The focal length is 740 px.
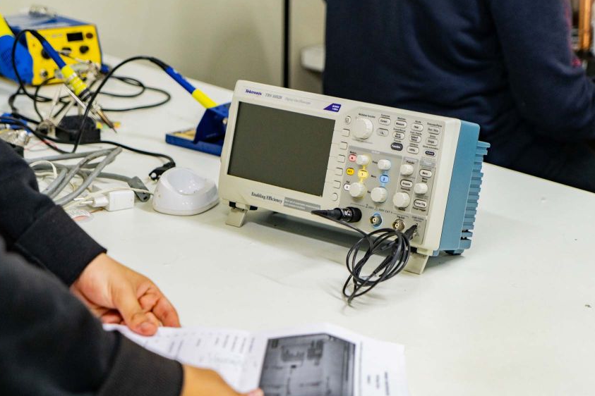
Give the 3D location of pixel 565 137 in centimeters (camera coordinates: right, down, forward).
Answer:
(63, -14, 171)

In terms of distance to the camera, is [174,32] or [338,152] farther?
[174,32]

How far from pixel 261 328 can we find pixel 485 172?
0.68 m

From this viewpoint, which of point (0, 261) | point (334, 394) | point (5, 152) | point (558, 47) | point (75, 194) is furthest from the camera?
point (558, 47)

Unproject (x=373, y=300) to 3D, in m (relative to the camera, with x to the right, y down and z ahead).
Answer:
(0.10, 0.13, 0.92)

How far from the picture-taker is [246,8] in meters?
2.75

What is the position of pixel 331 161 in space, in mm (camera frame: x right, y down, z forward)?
(47, -52, 1028)

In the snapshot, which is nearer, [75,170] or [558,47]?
[75,170]

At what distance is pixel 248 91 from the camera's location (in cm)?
109

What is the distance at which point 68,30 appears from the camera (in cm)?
180

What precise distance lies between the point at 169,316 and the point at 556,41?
3.42 feet

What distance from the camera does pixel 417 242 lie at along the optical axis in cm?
97

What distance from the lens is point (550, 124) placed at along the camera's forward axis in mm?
1640

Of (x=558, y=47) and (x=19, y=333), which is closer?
(x=19, y=333)

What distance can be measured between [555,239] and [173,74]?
2.77 ft

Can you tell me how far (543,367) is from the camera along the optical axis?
790 mm

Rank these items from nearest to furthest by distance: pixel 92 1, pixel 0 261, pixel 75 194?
pixel 0 261
pixel 75 194
pixel 92 1

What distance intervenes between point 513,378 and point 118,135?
39.1 inches

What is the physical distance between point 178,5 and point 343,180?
1.69 meters

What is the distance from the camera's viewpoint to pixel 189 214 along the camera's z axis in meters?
1.15

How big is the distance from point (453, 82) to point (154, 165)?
0.67m

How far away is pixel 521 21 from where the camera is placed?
4.75ft

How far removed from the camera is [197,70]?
2684 millimetres
